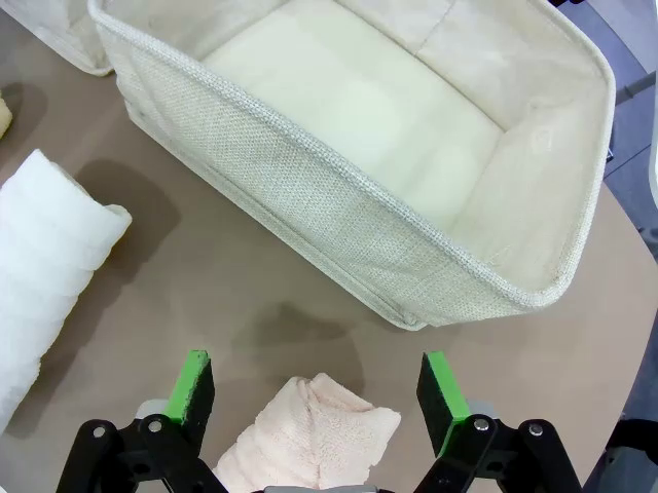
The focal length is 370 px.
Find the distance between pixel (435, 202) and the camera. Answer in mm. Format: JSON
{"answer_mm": 277}
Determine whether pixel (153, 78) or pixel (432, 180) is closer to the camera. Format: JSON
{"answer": "pixel (153, 78)"}
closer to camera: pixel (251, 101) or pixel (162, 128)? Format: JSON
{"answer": "pixel (251, 101)"}
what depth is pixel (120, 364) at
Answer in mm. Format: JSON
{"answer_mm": 216}
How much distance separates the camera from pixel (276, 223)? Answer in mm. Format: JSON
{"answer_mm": 236}
